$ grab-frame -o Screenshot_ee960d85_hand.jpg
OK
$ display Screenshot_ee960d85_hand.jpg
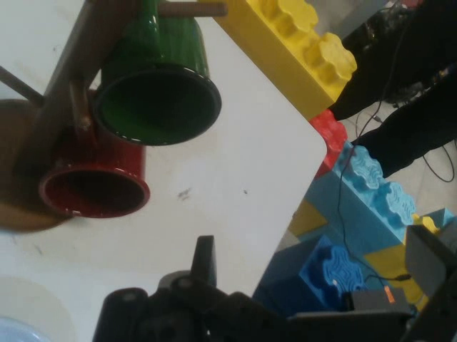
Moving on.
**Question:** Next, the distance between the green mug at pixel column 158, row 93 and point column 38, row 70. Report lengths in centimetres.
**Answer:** 24.9

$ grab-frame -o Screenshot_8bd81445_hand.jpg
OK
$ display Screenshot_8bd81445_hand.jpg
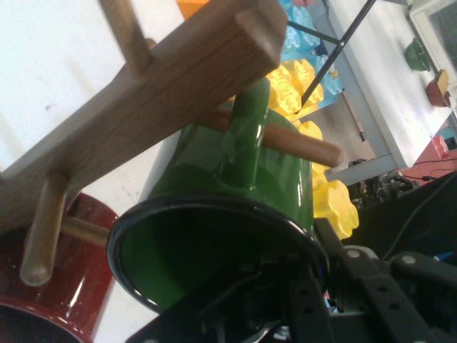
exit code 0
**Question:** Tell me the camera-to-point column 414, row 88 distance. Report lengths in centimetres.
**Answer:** 177.2

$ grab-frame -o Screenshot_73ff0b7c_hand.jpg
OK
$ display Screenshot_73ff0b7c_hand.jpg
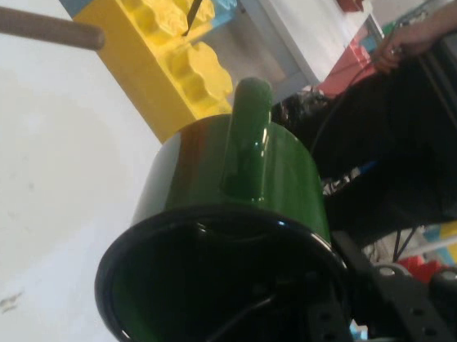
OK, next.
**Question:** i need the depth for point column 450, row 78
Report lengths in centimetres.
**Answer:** 96.8

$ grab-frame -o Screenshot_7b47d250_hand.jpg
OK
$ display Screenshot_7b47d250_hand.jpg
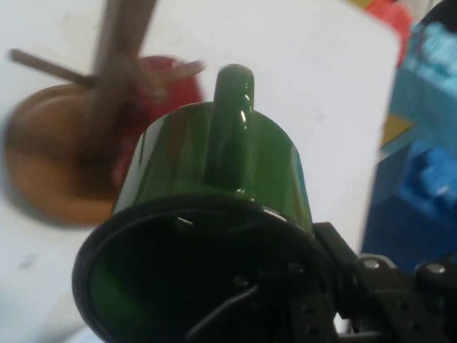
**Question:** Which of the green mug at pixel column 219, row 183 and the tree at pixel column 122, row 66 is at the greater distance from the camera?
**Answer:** tree

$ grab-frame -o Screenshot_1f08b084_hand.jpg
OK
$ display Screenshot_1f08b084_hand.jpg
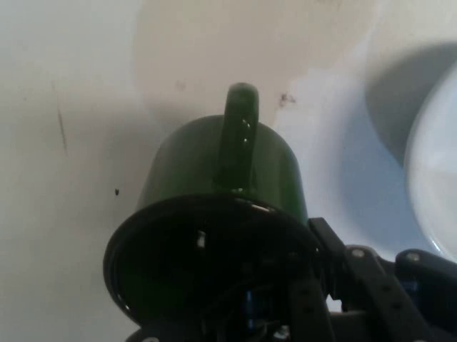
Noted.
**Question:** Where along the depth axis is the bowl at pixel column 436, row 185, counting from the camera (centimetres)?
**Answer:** 28.9

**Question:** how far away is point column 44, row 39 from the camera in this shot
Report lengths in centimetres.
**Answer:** 28.7

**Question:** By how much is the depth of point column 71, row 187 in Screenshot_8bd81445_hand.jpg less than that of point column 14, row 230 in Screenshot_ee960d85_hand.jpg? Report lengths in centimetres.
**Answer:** 24.4

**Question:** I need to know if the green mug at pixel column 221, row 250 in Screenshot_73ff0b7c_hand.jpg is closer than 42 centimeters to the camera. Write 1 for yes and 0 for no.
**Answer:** 1

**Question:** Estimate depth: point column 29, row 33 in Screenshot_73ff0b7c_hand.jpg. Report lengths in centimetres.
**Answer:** 17.9

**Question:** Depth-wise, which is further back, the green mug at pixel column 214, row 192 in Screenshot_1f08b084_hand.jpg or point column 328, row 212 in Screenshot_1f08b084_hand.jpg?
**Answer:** point column 328, row 212 in Screenshot_1f08b084_hand.jpg

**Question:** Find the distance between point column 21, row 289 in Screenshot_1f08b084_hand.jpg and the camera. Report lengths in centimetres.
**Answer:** 33.5

